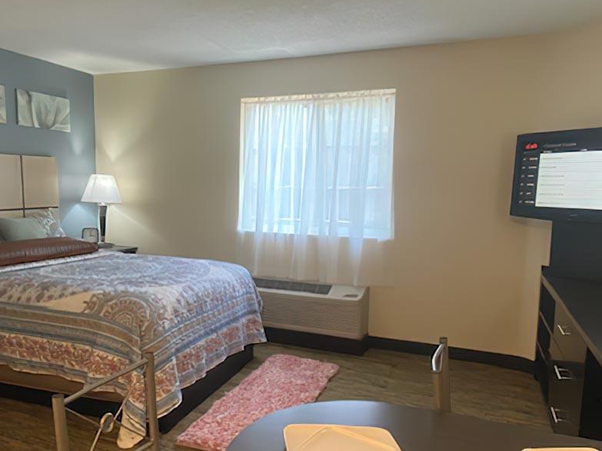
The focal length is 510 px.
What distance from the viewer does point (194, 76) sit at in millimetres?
4933

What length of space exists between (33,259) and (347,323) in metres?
2.50

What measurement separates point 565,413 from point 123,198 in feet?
14.2

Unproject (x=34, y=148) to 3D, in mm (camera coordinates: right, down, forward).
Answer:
(-2464, -719, 4511)

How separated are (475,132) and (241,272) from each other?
210 cm

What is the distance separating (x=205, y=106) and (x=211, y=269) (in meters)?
1.97

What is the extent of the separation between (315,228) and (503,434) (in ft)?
11.3

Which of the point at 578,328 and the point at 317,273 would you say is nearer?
the point at 578,328

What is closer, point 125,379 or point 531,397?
point 125,379

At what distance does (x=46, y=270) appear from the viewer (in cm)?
325

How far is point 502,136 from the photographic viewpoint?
13.5 ft

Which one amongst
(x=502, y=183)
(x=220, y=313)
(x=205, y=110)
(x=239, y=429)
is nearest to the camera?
(x=239, y=429)

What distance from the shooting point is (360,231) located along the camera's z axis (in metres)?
4.46

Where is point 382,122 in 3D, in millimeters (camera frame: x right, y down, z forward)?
(652, -840, 4376)

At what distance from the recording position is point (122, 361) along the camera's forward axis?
2625mm

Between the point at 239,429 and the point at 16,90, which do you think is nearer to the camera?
the point at 239,429

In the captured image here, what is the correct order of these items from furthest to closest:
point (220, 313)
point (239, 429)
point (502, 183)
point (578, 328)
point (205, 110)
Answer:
point (205, 110), point (502, 183), point (220, 313), point (239, 429), point (578, 328)

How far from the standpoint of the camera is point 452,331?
434cm

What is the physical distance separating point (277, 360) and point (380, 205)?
155 centimetres

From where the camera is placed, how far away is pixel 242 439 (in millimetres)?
1151

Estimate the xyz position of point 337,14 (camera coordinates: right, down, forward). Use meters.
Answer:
(0.22, -1.36, 3.43)

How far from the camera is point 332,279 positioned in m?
4.59

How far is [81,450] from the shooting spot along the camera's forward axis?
8.31 ft
